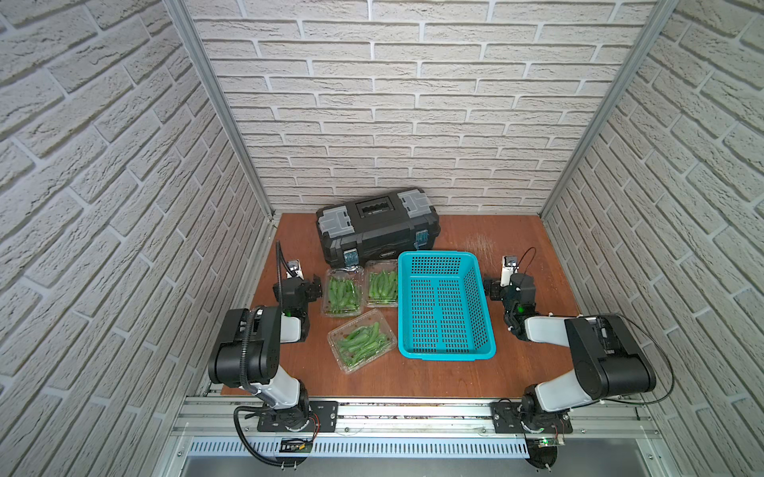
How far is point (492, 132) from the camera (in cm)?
99.1
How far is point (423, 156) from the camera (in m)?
1.068
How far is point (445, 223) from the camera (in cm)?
120.8
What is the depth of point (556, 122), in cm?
96.2
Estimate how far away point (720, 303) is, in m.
0.591
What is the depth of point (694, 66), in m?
0.645
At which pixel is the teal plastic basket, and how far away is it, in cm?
(443, 310), 94.9 cm
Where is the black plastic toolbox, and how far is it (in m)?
(381, 227), 0.956 m
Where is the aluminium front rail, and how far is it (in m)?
(232, 420), 0.691 m
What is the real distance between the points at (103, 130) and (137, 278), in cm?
29.9
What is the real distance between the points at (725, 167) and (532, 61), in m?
0.514
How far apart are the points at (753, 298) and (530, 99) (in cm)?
70.3
